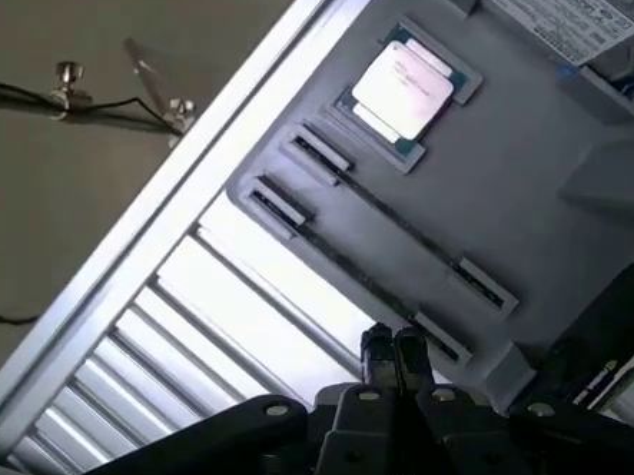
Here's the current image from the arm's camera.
the square silver processor @ (401, 87) est. width ... 4.2 cm.
